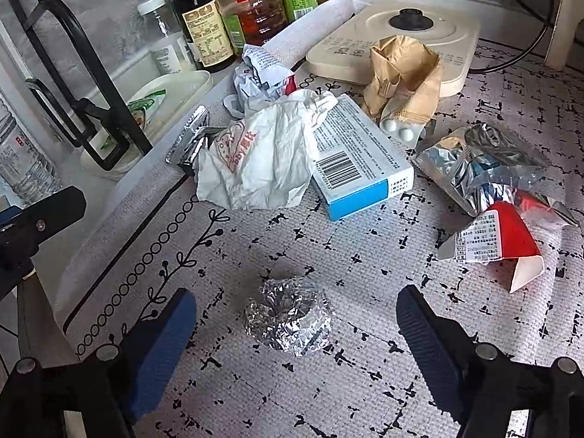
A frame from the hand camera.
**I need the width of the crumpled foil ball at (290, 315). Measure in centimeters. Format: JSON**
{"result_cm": 4.4}

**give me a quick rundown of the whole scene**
A gripper with two dark jaws is open over a light patterned cloth, with a crumpled foil ball between the jaws. Behind it are a crumpled white bag, a blue-and-white carton, a brown paper piece and some torn shiny packaging. Bottles and a cream-coloured appliance with a black knob sit at the back.

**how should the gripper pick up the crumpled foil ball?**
Gently, with light force to avoid crushing it.

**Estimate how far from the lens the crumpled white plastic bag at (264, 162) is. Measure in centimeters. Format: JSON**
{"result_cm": 21.6}

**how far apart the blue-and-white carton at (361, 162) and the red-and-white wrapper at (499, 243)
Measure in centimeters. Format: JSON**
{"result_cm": 10.5}

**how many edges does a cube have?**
12 edges

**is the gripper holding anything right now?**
No, the gripper jaws are open and empty.

